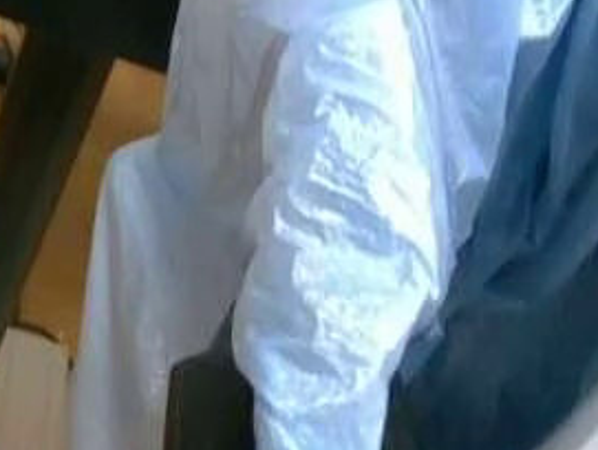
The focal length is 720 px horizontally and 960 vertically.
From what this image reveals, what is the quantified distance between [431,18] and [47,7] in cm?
19.1

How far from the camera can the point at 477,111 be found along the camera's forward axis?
0.472ft

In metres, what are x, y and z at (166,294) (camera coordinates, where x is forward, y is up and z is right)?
(0.154, -0.011, -0.029)

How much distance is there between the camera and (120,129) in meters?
1.405

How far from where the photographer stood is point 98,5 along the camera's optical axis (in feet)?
0.913

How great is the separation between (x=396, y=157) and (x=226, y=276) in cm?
4.5

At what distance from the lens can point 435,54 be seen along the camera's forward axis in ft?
0.461

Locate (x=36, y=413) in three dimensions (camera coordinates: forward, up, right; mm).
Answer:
(927, -192, -358)

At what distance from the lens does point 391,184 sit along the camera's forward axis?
116mm

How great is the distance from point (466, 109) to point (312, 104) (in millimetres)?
39

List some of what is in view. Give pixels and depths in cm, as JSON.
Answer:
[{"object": "light-blue bag", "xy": [396, 137], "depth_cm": 11.9}]

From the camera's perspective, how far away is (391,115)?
0.120 metres

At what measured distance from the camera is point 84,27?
0.292 m

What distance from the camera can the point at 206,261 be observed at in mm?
151
